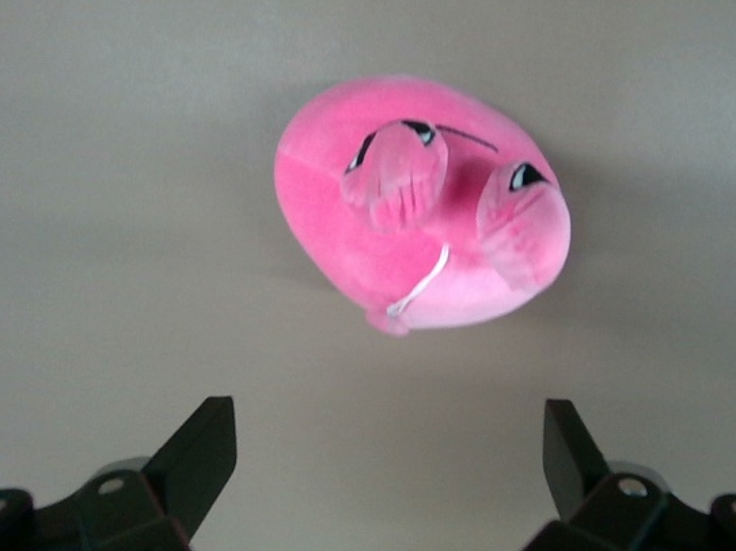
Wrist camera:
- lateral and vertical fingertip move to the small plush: right 10 millimeters / up 70 millimeters
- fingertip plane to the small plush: 57 millimeters
